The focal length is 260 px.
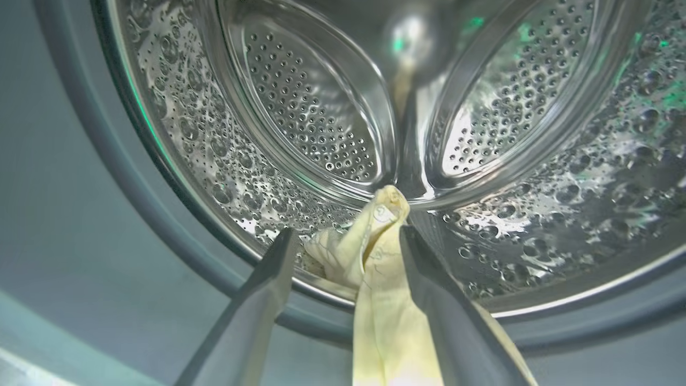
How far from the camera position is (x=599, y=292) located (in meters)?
0.142

